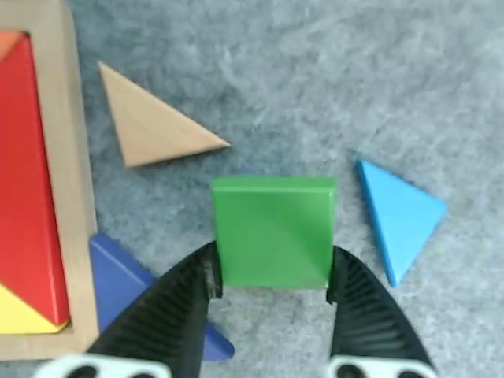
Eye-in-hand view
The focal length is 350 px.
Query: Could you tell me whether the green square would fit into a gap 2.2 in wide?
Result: yep
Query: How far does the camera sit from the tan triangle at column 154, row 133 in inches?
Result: Roughly 4.5 in.
